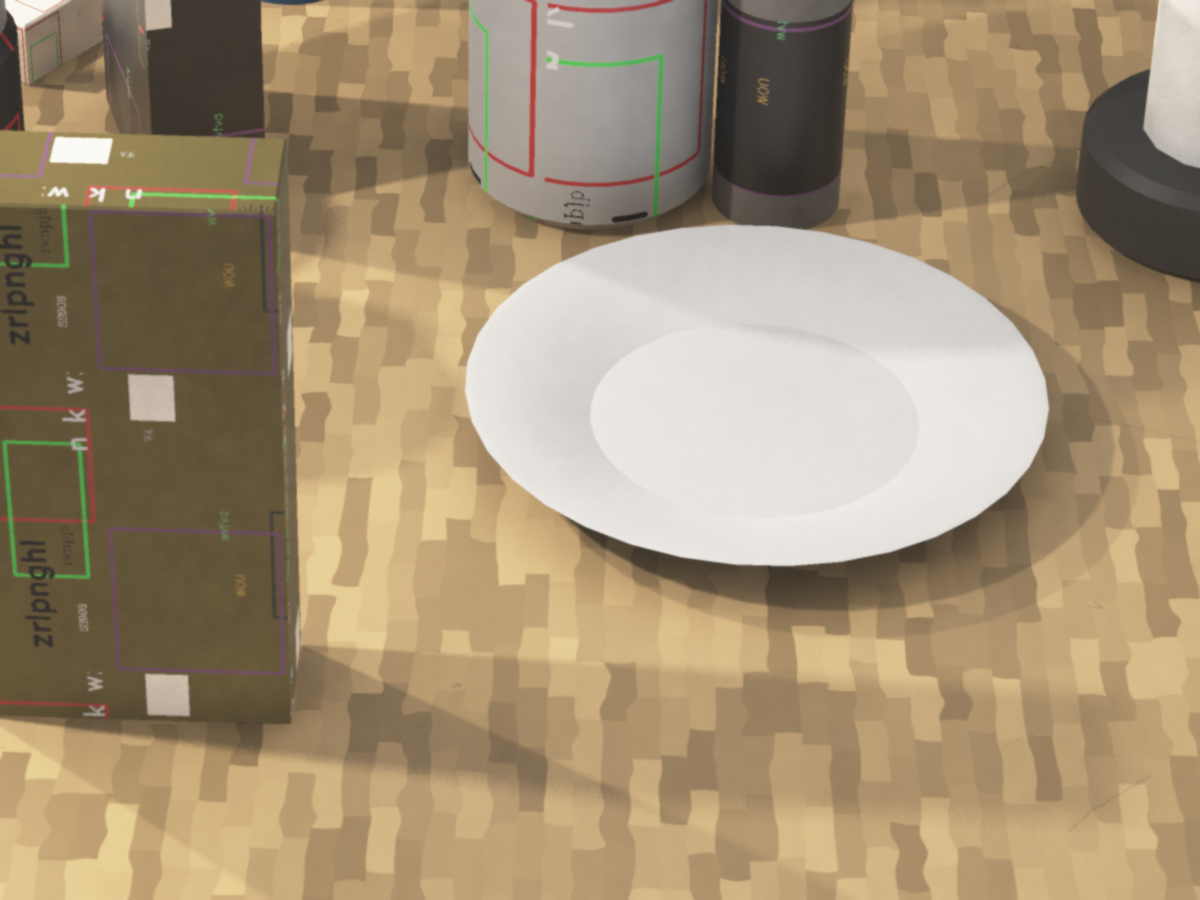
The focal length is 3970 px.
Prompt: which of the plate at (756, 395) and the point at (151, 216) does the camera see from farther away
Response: plate at (756, 395)

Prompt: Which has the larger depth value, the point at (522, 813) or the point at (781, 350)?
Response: point at (781, 350)

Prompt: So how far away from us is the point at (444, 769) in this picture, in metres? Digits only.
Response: 1.166

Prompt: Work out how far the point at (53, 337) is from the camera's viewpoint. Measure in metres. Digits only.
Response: 1.098

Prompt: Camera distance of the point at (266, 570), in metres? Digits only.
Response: 1.145

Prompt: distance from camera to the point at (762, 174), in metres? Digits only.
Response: 1.387

